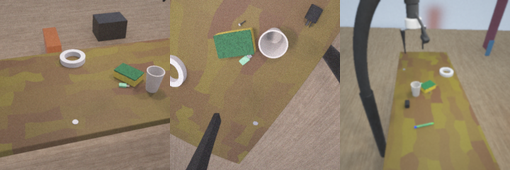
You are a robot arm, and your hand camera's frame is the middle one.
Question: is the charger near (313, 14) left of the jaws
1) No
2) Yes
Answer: 1

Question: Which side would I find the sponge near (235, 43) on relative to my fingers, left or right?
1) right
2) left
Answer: 2

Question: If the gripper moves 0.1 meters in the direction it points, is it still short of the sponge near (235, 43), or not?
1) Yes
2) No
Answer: 1

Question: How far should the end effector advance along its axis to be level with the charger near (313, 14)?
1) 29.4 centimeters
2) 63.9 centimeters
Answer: 1

